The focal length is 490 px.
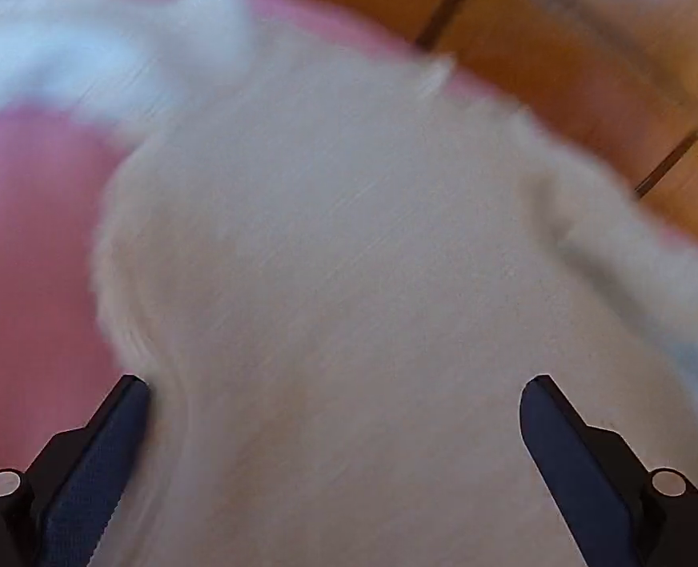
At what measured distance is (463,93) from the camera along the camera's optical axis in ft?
1.348

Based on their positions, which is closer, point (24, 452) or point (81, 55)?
point (24, 452)

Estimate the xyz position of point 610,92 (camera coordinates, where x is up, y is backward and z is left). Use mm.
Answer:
(221, -495, -313)

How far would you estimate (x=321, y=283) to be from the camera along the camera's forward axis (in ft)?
0.689

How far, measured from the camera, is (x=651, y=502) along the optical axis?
6.7cm

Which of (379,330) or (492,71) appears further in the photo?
(492,71)

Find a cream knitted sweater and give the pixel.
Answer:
(355, 323)

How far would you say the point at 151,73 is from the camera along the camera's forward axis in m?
0.224

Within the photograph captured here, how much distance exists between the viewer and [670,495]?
2.63 inches

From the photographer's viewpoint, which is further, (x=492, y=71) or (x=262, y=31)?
(x=492, y=71)

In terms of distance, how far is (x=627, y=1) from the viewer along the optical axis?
1.309 ft

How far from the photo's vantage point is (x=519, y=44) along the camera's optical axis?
452 millimetres

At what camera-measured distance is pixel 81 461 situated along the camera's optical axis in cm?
7.6

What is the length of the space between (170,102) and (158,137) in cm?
2.5

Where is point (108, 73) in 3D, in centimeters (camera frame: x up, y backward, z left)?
(10.4, -21.1, 12.1)

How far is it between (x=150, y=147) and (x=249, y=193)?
0.175 feet

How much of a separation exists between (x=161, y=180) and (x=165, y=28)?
11.1 cm

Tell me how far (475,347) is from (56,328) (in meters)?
0.179
